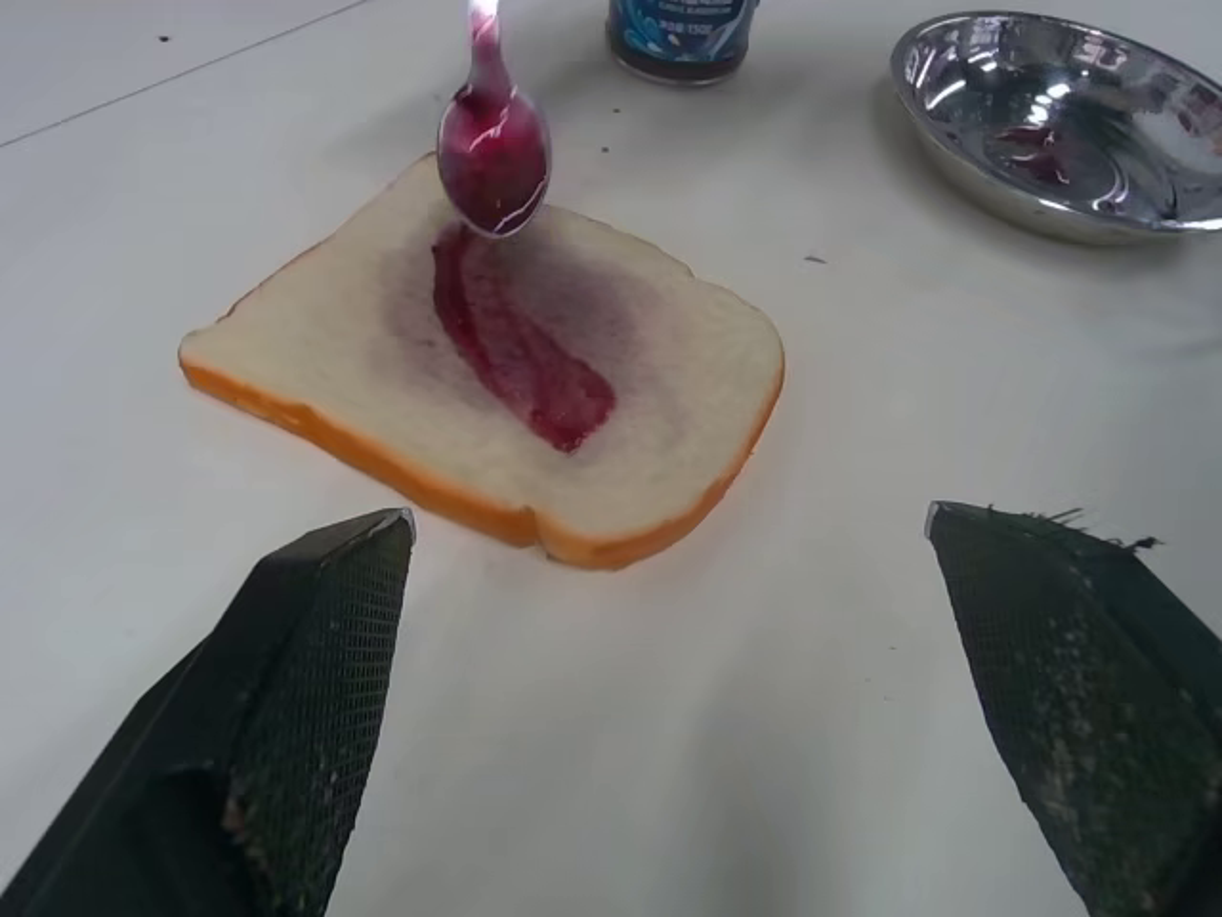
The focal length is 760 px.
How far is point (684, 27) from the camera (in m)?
0.28
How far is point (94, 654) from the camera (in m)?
0.15
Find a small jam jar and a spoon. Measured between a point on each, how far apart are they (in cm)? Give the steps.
Small jam jar: at (682, 35), depth ≈ 28.0 cm
Spoon: at (493, 144), depth ≈ 17.5 cm
Difference across the image ≈ 10.2 cm
Depth difference = 28.0 - 17.5 = 10.5 cm
Total distance = √(difference across the image² + depth difference²) = √(10.2² + 10.5²) = 14.6 cm
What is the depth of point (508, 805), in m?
0.14
